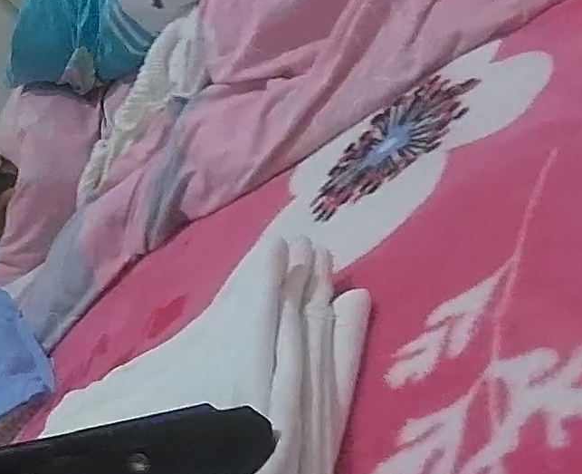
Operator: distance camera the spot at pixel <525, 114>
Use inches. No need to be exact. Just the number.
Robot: 12
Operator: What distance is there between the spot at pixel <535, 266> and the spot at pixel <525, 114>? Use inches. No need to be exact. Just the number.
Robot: 5
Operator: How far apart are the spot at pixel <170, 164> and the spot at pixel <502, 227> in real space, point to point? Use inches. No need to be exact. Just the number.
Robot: 20
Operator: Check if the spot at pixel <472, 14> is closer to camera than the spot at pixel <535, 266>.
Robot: nope
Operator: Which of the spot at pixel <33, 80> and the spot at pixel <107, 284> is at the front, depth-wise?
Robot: spot at pixel <107, 284>
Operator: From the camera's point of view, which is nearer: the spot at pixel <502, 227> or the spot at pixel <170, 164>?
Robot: spot at pixel <502, 227>
